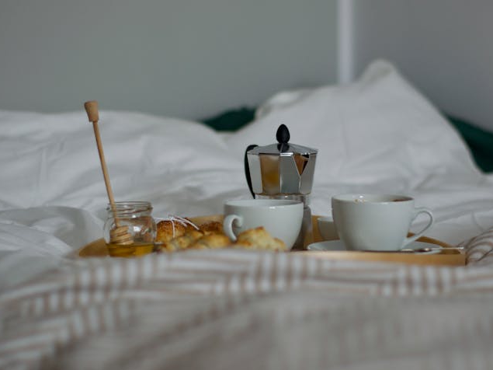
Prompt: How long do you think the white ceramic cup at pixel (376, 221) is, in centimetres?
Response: Approximately 11.1 centimeters.

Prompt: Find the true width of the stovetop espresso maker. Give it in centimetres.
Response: Approximately 9.6 centimeters.

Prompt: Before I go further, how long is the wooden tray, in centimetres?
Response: Approximately 41.4 centimeters.

